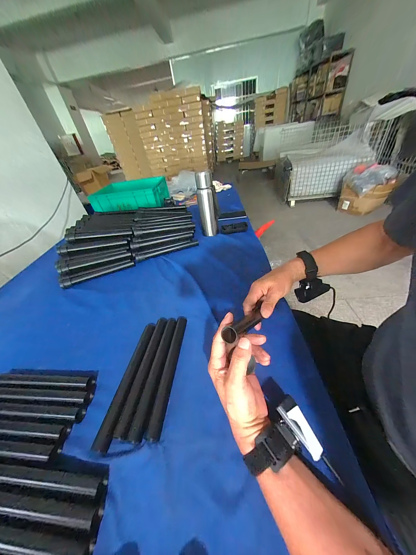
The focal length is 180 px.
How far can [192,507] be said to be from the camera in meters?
0.23

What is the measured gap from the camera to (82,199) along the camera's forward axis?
1.80m

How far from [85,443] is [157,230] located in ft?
2.20

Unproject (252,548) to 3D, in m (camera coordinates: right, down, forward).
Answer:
(0.049, 0.299, 0.201)

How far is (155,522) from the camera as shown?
0.736 ft

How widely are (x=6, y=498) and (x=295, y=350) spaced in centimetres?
50.9

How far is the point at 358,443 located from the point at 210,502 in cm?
25.9

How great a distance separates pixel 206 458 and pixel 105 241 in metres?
0.75

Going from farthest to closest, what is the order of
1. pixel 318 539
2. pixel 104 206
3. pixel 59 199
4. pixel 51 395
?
pixel 59 199 → pixel 104 206 → pixel 51 395 → pixel 318 539

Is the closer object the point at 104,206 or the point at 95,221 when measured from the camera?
the point at 95,221

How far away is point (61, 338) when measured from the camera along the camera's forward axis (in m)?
0.47

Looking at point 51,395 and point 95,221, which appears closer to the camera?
point 51,395

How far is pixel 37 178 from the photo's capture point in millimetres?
1139

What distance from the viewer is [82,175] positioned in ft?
5.79

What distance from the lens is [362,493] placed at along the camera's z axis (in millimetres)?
229

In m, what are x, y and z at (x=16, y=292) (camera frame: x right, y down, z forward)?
(-0.710, 0.057, 0.674)

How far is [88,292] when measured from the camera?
61.2cm

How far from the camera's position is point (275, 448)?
21.8 cm

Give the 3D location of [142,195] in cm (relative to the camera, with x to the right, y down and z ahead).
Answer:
(-37.7, -47.2, 104.9)

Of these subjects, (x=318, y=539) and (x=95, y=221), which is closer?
(x=318, y=539)

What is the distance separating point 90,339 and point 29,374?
0.12 meters

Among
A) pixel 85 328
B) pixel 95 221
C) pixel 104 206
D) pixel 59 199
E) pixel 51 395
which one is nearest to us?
pixel 51 395

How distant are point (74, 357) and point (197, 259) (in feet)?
1.43
